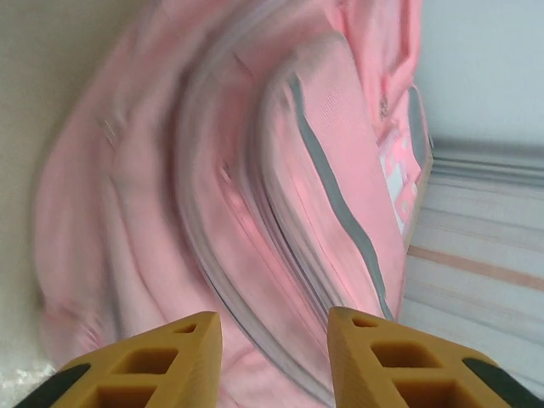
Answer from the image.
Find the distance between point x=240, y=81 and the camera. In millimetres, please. Around 166 millimetres.
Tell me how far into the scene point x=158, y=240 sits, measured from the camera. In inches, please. I'd estimate 6.4 inches.
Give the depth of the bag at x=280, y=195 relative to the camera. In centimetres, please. It's roughly 15.6 centimetres from the lens.
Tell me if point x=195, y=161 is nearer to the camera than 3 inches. no
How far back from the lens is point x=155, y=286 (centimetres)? Roughly 16.3 centimetres.
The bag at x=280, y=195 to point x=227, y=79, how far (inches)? About 2.6 inches, straight-line.
